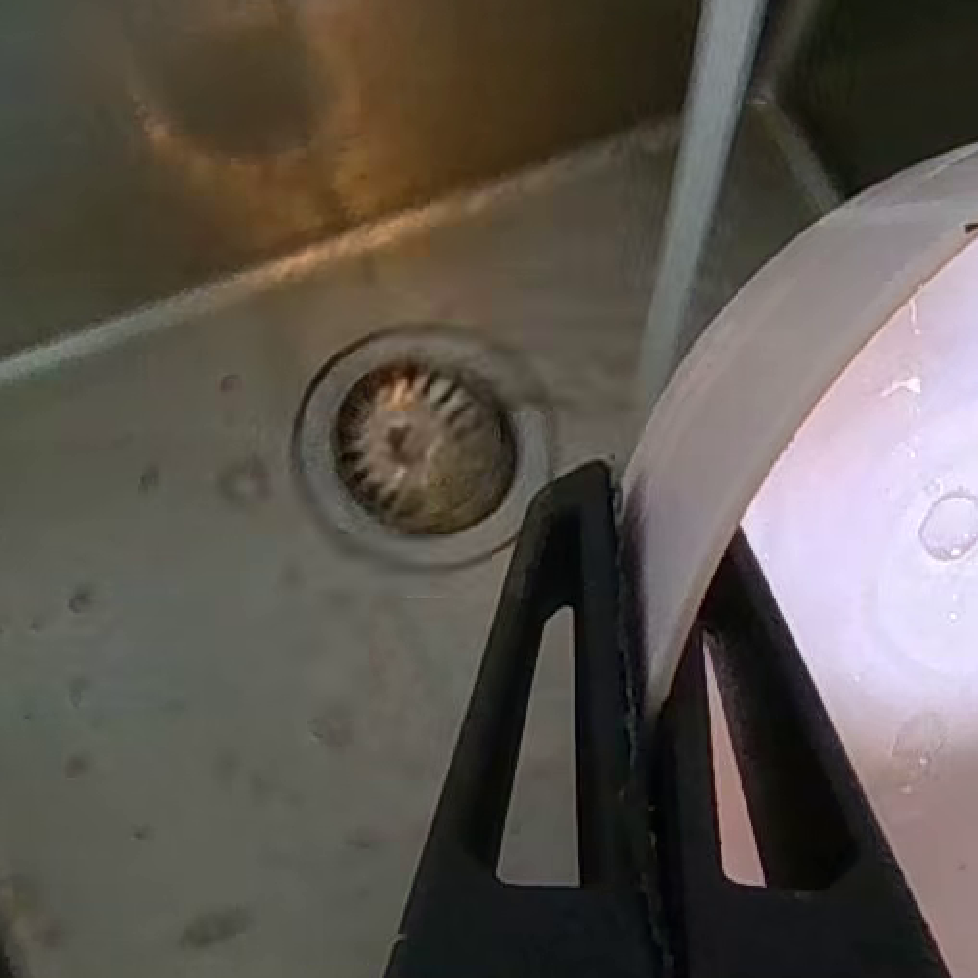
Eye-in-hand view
width (the round drain near (419, 421))	11.2cm
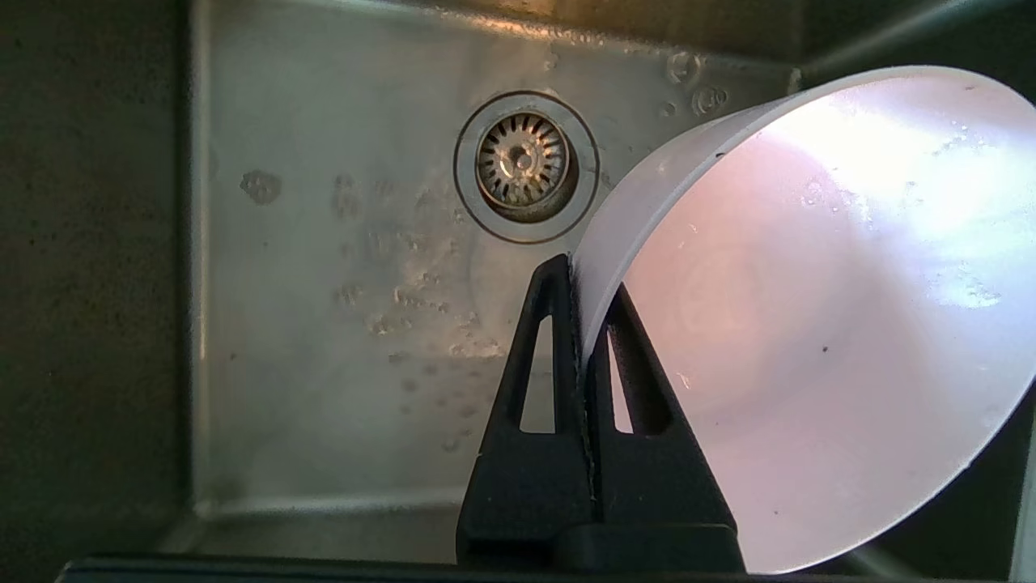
width (the drain near (527, 152))	11.3cm
